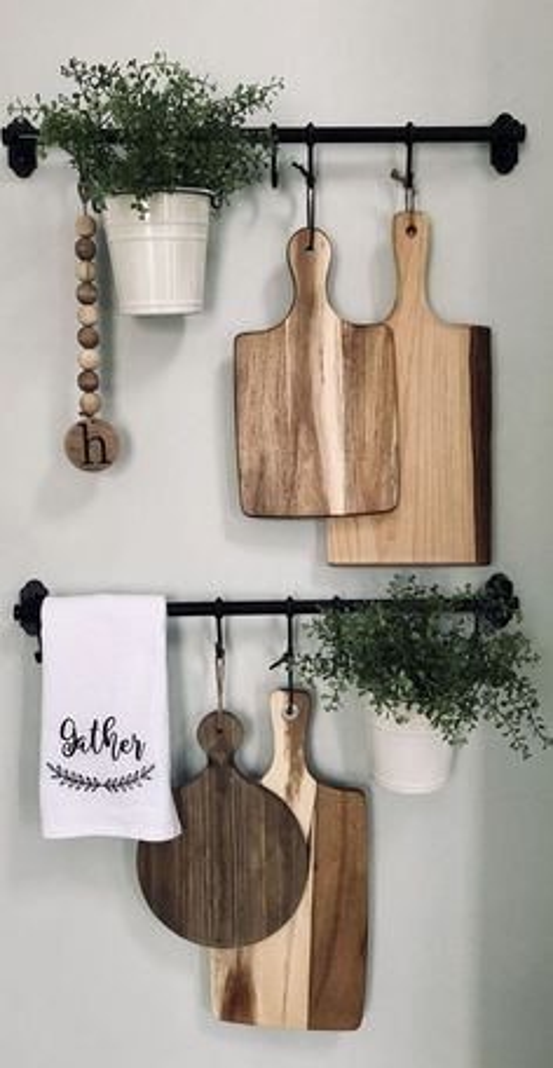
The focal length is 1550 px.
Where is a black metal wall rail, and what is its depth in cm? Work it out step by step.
Location: (483, 607)
Edge pixels: (15, 612), (516, 603)
Apparent span = √((516 − 15)² + (612 − 603)²) = 501 px
Physical span ≈ 58.0 cm
Distance from the camera = focal length × physical span ÷ apparent span = 1550 × 58.0 ÷ 501 = 179.4 cm
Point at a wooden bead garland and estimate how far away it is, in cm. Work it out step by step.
Location: (90, 427)
Edge pixels: (85, 207), (92, 469)
Apparent span = √((92 − 85)² + (469 − 207)²) = 262 px
Physical span ≈ 30.1 cm
Distance from the camera = focal length × physical span ÷ apparent span = 1550 × 30.1 ÷ 262 = 178.1 cm
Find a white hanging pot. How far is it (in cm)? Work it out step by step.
Location: (160, 251)
Edge pixels: (155, 315), (162, 193)
Apparent span = √((162 − 155)² + (315 − 193)²) = 122 px
Physical span ≈ 13.1 cm
Distance from the camera = focal length × physical span ÷ apparent span = 1550 × 13.1 ÷ 122 = 166.4 cm
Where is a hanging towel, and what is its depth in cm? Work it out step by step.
Location: (106, 720)
Edge pixels: (101, 596), (108, 834)
Apparent span = √((108 − 101)² + (834 − 596)²) = 238 px
Physical span ≈ 27.5 cm
Distance from the camera = focal length × physical span ÷ apparent span = 1550 × 27.5 ÷ 238 = 179.1 cm
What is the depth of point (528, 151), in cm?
175.3
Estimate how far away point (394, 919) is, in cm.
187.6
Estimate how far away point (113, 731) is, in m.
1.782
